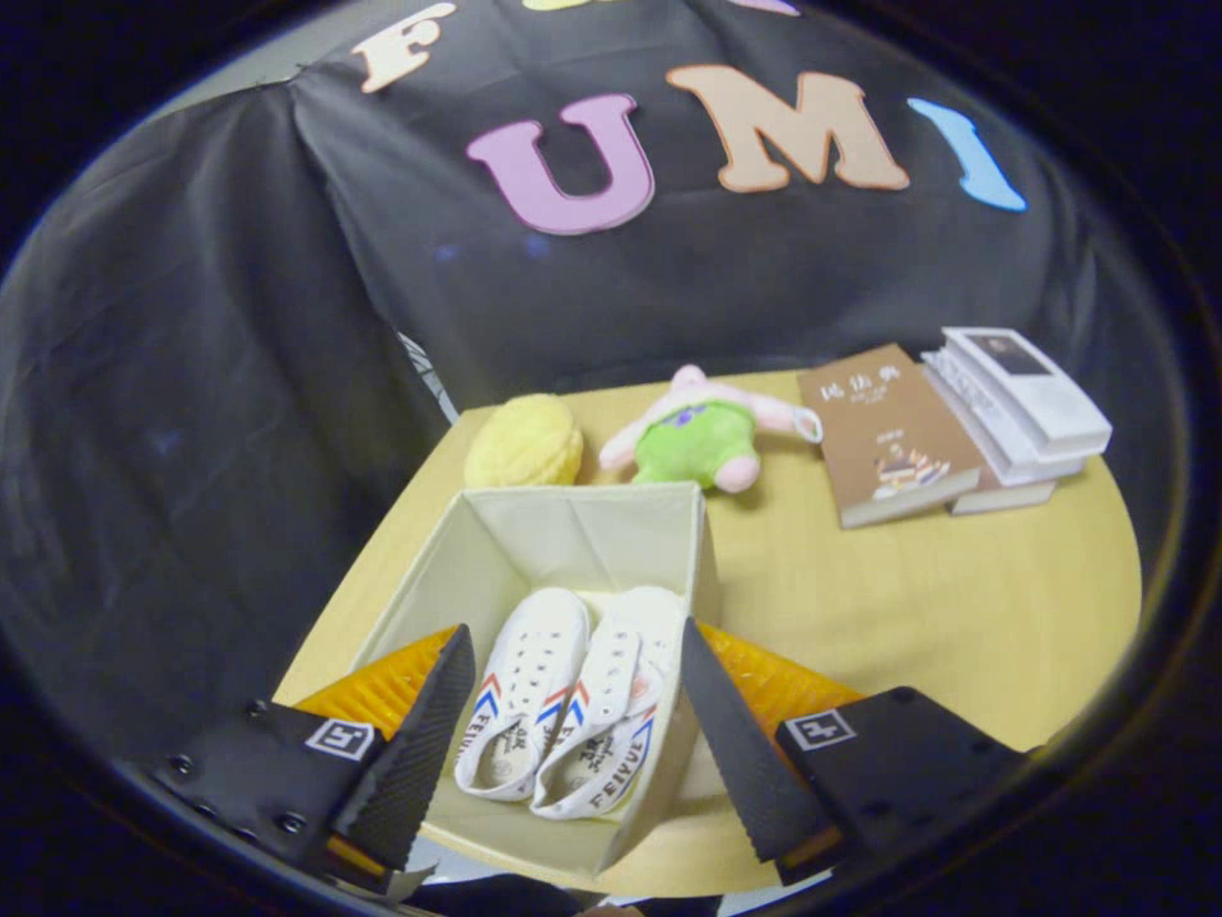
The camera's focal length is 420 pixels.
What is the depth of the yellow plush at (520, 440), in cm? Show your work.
Physical size ≈ 14.0 cm
Endpoints: (472, 442), (582, 438)
Size in pixels = √((582 − 472)² + (442 − 438)²) = 110 px
Depth = focal length × physical size / size in pixels = 420 × 14.0 / 110 = 53.5 cm
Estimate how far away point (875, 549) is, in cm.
33.3
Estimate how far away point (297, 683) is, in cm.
40.0
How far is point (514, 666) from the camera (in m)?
0.289
